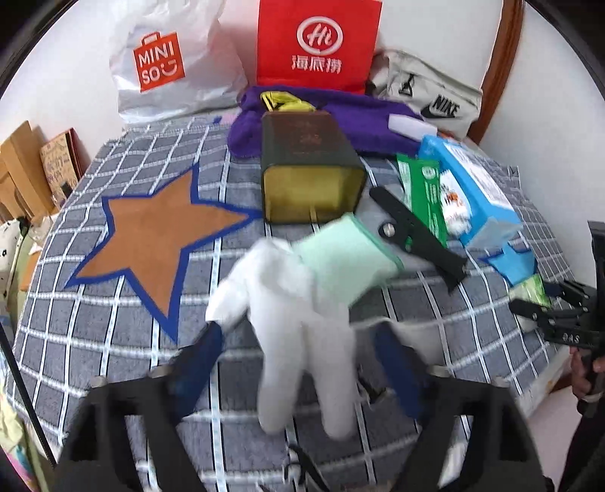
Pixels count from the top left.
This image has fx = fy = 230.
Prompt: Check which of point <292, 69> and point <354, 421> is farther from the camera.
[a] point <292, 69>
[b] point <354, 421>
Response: [a]

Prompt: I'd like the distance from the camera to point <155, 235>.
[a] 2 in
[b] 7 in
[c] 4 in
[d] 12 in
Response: [b]

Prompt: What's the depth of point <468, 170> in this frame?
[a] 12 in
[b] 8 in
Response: [b]

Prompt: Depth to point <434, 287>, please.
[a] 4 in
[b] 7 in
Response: [b]

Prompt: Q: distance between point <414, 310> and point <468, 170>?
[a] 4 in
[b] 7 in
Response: [b]

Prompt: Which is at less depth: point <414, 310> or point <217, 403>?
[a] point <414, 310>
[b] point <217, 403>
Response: [b]

